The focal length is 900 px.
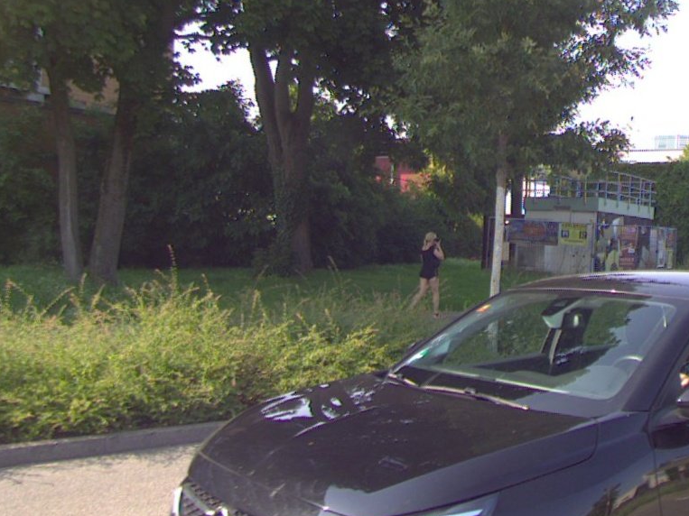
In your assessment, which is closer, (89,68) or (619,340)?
(619,340)

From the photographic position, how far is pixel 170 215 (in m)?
26.8

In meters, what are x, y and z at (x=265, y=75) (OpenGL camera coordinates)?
(-1.91, 4.38, -22.78)

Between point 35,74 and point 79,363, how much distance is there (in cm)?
706

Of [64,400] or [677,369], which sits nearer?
[677,369]

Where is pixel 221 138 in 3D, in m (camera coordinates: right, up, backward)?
(-3.69, 3.54, -28.33)

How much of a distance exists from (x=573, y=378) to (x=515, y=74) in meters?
5.63

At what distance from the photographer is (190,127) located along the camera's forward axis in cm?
2573

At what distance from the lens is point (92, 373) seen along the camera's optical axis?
7443 millimetres

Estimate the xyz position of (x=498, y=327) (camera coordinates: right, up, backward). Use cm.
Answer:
(76, -33, -432)

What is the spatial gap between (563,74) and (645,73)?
5.46 ft

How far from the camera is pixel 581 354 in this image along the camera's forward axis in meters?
4.68

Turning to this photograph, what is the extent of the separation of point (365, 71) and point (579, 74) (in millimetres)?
6398

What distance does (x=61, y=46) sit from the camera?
13.4 metres

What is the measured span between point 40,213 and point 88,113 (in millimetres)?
5558

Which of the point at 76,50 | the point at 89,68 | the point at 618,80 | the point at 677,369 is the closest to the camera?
the point at 677,369

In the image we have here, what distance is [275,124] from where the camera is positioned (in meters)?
22.8

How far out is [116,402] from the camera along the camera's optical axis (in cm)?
724

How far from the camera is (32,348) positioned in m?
7.44

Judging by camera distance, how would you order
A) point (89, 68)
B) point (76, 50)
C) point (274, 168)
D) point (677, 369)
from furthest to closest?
point (274, 168) → point (89, 68) → point (76, 50) → point (677, 369)

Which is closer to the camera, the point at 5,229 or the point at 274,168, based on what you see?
the point at 274,168

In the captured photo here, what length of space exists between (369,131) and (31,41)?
20.7 feet

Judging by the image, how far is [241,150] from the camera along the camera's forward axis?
25.9m
